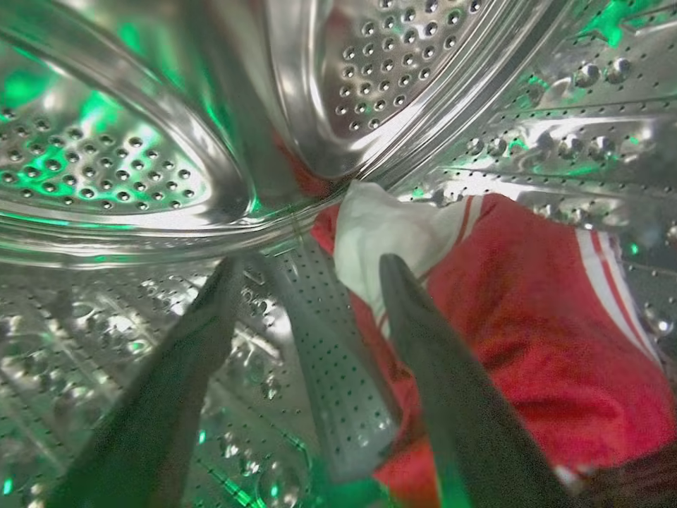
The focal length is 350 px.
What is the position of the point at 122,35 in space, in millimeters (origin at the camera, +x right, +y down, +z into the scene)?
(-137, -138, 204)

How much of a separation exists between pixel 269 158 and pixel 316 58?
0.089m

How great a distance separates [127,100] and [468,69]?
26.6cm

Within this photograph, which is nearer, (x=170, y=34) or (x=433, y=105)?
(x=170, y=34)

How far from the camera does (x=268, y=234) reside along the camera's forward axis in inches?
12.61

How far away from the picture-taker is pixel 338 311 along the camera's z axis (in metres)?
0.263

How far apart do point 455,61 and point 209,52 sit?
19.5 centimetres

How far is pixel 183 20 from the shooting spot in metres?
0.208

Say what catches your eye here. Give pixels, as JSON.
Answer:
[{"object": "striped garment", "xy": [525, 339]}, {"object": "drum", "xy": [46, 155]}]

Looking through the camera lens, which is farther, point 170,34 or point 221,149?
point 221,149

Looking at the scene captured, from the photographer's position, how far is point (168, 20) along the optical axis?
20.6 centimetres

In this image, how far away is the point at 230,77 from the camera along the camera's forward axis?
24.3cm

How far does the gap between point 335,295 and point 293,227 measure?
0.083 metres

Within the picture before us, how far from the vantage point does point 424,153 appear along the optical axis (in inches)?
12.35

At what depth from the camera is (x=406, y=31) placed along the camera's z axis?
0.866ft

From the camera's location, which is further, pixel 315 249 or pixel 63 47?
pixel 315 249

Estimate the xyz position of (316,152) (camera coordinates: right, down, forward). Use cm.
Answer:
(-2.0, -9.2, 31.0)

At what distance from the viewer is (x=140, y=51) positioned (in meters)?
0.215
